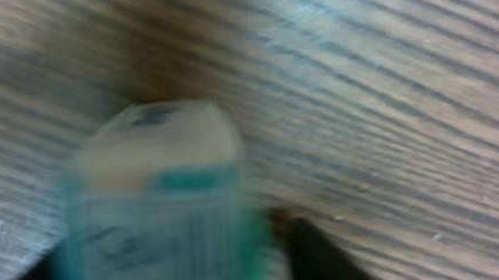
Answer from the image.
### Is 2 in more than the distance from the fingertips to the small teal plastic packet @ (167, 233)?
yep

